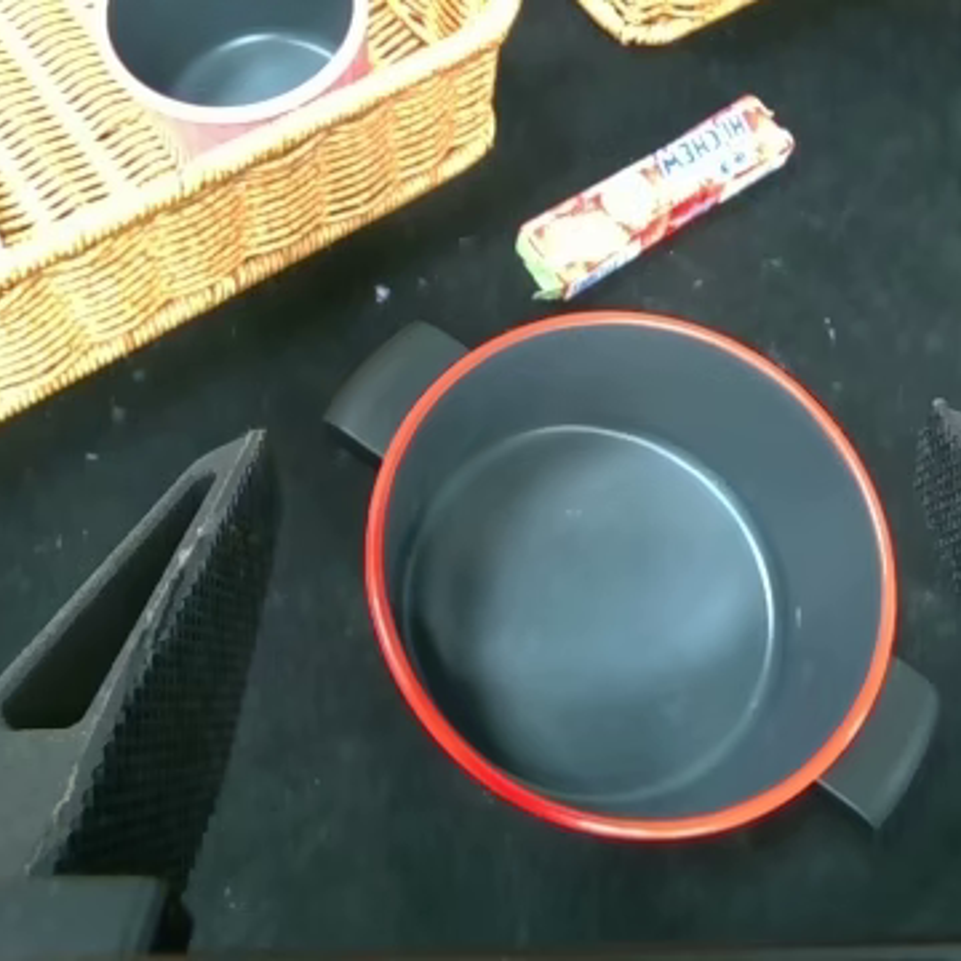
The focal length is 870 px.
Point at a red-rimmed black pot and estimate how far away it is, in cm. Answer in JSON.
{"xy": [631, 556], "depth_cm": 29.9}
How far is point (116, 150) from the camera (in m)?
0.32
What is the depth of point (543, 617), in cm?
28.8
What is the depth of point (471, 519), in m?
0.29
